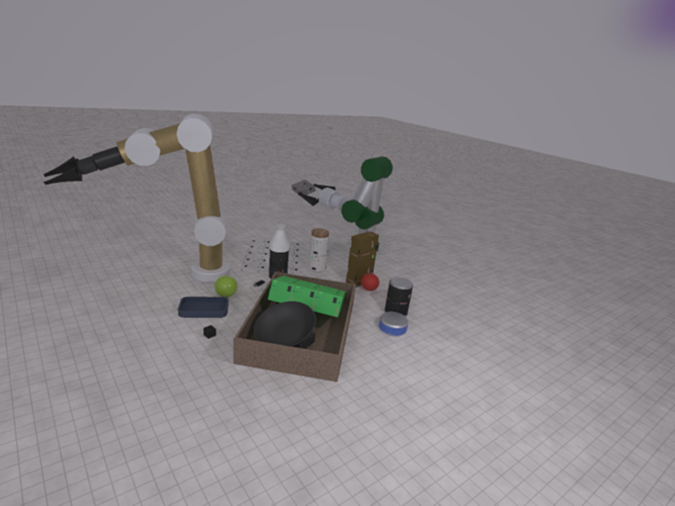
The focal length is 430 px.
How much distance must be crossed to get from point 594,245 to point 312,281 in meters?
1.609

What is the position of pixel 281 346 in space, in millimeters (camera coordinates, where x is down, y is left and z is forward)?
(221, 133, 1025)

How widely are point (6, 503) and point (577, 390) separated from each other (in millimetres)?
1223

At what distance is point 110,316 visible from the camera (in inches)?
46.84

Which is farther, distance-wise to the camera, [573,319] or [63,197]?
[63,197]

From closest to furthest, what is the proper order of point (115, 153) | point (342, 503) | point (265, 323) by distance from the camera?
point (342, 503) < point (265, 323) < point (115, 153)

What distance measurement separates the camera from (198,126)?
48.27 inches

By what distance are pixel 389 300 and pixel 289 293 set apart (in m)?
0.327

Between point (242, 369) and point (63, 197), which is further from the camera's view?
point (63, 197)

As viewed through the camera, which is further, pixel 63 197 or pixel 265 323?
pixel 63 197

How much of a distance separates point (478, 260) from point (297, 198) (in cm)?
104.8

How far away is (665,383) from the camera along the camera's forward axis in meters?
1.176

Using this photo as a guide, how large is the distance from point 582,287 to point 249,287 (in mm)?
1289

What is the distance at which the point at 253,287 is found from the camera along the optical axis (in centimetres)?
142.6

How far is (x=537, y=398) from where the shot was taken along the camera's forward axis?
3.488 feet

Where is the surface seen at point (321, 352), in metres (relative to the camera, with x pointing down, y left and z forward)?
(0.235, 0.039, 1.017)

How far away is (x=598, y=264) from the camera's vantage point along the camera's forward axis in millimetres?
1952

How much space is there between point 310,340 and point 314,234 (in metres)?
0.479

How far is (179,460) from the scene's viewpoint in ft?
2.621

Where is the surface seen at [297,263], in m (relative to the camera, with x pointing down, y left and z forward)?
(0.040, 0.151, 1.628)

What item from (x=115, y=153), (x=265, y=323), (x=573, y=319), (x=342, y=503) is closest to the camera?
(x=342, y=503)

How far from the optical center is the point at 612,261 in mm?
2000

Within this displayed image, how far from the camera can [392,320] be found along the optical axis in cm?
126.2
